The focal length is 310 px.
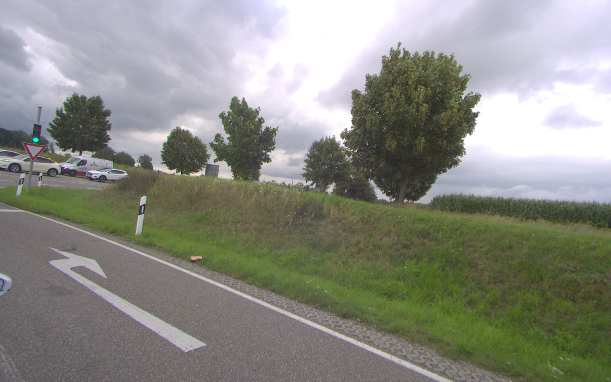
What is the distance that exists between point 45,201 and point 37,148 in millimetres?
4294

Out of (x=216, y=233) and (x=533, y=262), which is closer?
(x=533, y=262)

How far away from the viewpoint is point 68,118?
45637 millimetres

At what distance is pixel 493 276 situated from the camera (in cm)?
588

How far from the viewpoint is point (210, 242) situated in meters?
8.81

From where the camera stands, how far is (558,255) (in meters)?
5.84

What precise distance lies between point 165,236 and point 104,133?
152 feet

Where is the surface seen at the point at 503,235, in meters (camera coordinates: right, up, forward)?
(4.21, -0.75, 6.73)

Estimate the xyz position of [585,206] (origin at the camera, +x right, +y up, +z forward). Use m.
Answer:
(17.36, -0.40, 19.58)

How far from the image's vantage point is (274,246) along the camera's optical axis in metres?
8.52

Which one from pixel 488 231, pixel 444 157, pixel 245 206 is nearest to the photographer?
pixel 488 231

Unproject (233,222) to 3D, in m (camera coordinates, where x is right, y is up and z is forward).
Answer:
(-2.44, -0.72, 10.42)

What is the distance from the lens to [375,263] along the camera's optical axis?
6.95 metres

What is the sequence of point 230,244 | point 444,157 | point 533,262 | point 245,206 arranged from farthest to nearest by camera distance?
point 444,157
point 245,206
point 230,244
point 533,262

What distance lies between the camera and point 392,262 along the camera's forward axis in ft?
22.6

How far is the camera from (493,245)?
6530 mm

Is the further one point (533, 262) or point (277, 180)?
point (277, 180)

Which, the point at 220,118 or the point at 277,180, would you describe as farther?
the point at 220,118

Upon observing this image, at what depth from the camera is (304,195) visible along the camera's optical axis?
10129mm

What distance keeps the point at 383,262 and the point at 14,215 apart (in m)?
10.1

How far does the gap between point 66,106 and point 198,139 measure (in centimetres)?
2161

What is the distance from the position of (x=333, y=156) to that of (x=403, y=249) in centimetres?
3654

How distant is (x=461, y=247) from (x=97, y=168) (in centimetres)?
4138
